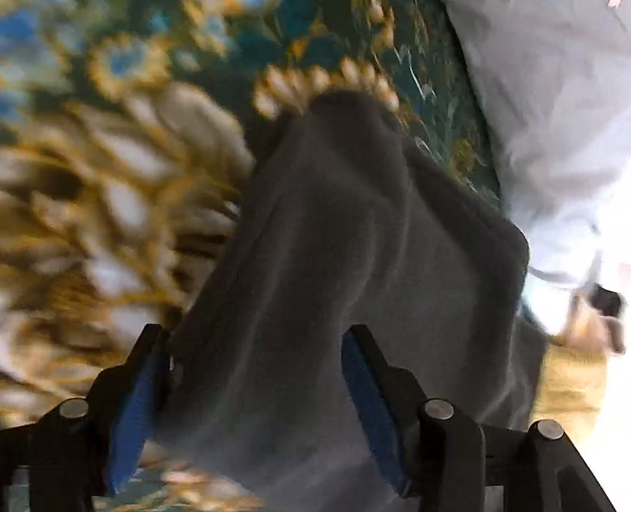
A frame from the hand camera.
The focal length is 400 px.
Say the depth of the spot at (409, 67). In cm, please.
=> 34.0 centimetres
For this photo, is the spot at (487, 162) or the spot at (77, 217) closer to the camera?
=> The spot at (77, 217)
Which sits closer to the camera, the spot at (63, 123) or the spot at (233, 71), in this frame?
=> The spot at (63, 123)
Quick one: depth of the spot at (123, 436) (cm)?
=> 7.1 centimetres
depth of the spot at (538, 271)
In cm, please.
=> 49.8 centimetres
How long would a straight line from the spot at (77, 217) to the spot at (487, 162) be (cm)?
=> 44.6 centimetres
Please give distance of the spot at (123, 436) from the spot at (409, 67). In cm, please.
=> 37.0 centimetres
Work out how far the spot at (233, 71) is from the spot at (63, 123). In cm, please.
=> 11.4 centimetres
